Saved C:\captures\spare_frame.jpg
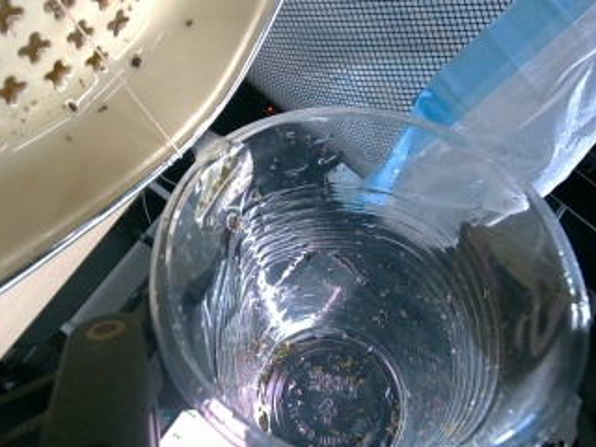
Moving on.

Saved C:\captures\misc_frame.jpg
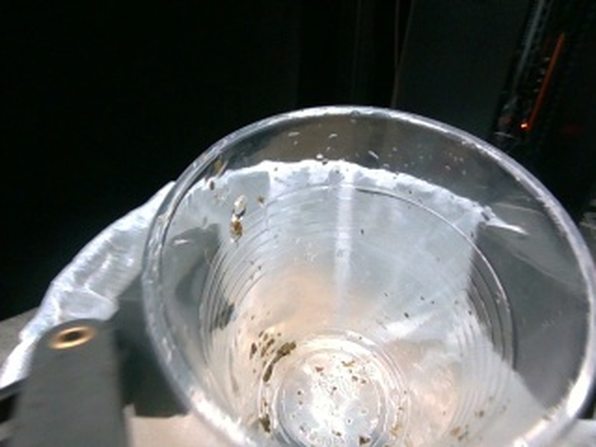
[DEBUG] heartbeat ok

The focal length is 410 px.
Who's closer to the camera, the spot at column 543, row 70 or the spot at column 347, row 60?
spot at column 347, row 60
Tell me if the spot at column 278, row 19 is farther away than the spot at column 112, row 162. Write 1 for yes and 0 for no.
1
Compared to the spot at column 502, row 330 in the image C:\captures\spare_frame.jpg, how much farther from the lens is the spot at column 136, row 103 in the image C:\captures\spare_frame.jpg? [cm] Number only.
2
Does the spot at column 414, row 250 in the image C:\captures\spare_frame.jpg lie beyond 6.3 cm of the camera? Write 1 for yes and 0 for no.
1
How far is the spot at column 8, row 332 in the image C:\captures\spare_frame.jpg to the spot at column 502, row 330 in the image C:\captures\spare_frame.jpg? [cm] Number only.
50
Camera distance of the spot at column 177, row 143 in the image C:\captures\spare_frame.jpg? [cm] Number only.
12
